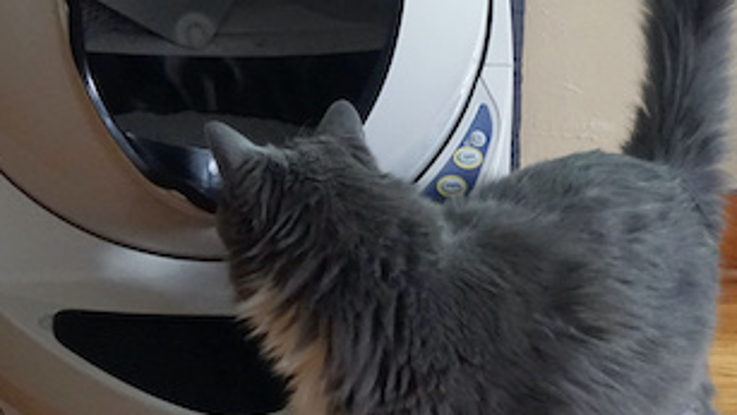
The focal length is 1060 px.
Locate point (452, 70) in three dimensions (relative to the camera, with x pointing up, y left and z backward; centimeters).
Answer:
(13, -8, -102)

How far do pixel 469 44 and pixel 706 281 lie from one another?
32cm

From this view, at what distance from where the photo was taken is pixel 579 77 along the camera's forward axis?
169 centimetres

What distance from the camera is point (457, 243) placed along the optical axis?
0.81 metres

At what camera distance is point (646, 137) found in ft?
3.33

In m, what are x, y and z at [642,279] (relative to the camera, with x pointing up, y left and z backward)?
(-0.06, -0.22, -0.85)

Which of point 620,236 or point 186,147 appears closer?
point 620,236

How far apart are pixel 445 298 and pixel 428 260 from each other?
3cm

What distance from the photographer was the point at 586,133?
1717 millimetres

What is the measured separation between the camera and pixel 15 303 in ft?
3.16

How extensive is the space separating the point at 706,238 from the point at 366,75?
38 centimetres

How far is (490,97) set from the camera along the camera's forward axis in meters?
1.06

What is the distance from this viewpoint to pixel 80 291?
0.99 m

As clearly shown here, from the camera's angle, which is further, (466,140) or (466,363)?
(466,140)

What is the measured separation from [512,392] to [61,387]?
399 millimetres

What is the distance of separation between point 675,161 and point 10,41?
2.01 feet

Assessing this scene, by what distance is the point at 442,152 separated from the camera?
3.41 ft

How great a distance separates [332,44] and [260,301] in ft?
1.50

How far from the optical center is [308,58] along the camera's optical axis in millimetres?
1191

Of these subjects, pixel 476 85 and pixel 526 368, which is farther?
pixel 476 85

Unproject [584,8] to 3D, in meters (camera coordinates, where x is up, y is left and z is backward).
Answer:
(0.32, -0.34, -1.65)
